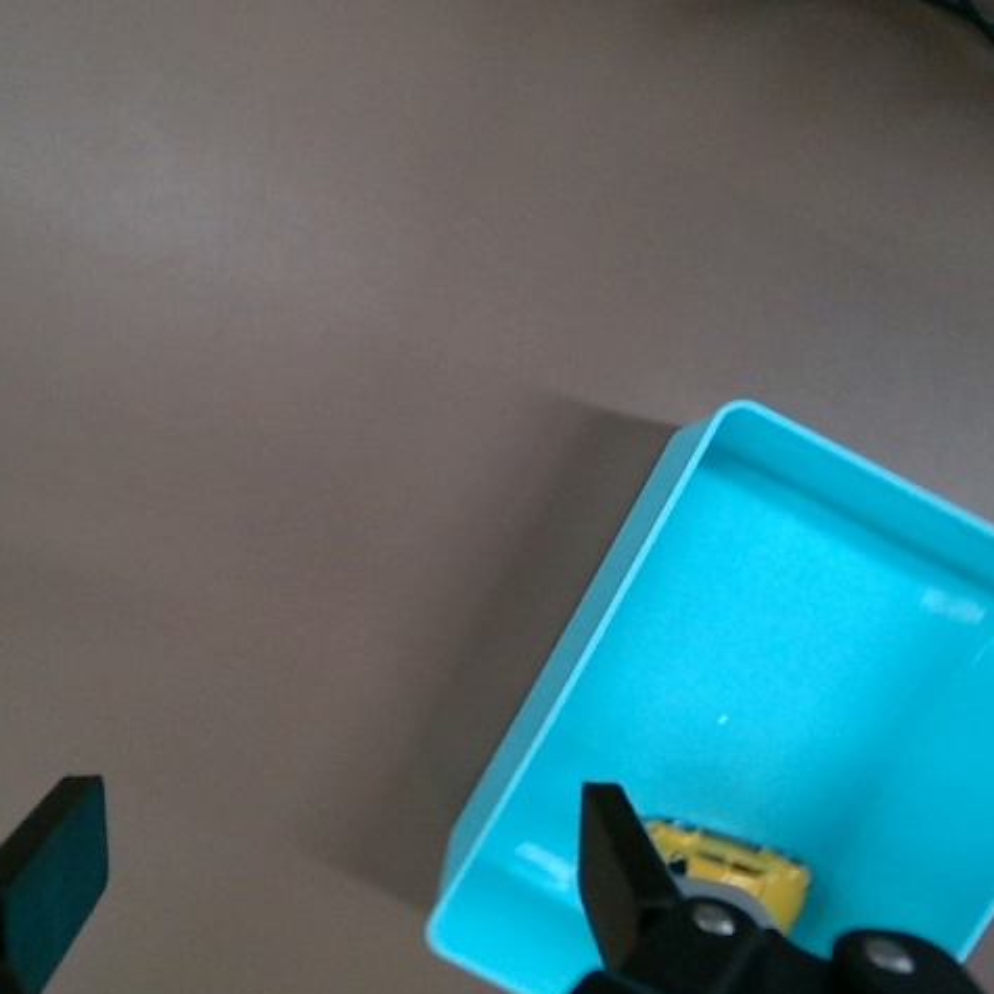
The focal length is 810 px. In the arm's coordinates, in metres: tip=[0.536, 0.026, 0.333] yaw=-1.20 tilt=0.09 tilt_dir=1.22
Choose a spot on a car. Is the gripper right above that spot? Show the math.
Car: at (735, 863)
Spot straight below the gripper: (419, 572)
Error right in the picture ≈ 0.183 m
Error up in the picture ≈ -0.170 m
Picture right, in the arm's axes = (cos(yaw), sin(yaw)) = (cos(-1.20), sin(-1.20)) = (0.362, -0.932)
Picture up, in the arm's axes = (-sin(yaw), cos(yaw)) = (0.932, 0.362)
Move = error right × picture right + error up × picture up = 0.183 × (0.362, -0.932) + (-0.170) × (0.932, 0.362) = (-0.092, -0.232) m
Goal = tip + move = (0.536, 0.026) + (-0.092, -0.232) = (0.444, -0.206) m
Length of the move = √((-0.092)² + (-0.232)²) = 0.250 m
Lined up (within 0.02 m)? 0.250 ≥ 0.02, so no
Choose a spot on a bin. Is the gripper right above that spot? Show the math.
Bin: at (817, 628)
Spot straight below the gripper: (419, 572)
Error right in the picture ≈ 0.238 m
Error up in the picture ≈ -0.037 m
Picture right, in the arm's axes = (cos(yaw), sin(yaw)) = (cos(-1.20), sin(-1.20)) = (0.362, -0.932)
Picture up, in the arm's axes = (-sin(yaw), cos(yaw)) = (0.932, 0.362)
Move = error right × picture right + error up × picture up = 0.238 × (0.362, -0.932) + (-0.037) × (0.932, 0.362) = (0.052, -0.235) m
Goal = tip + move = (0.536, 0.026) + (0.052, -0.235) = (0.588, -0.209) m
Length of the move = √(0.052² + (-0.235)²) = 0.241 m
Lined up (within 0.02 m)? 0.241 ≥ 0.02, so no
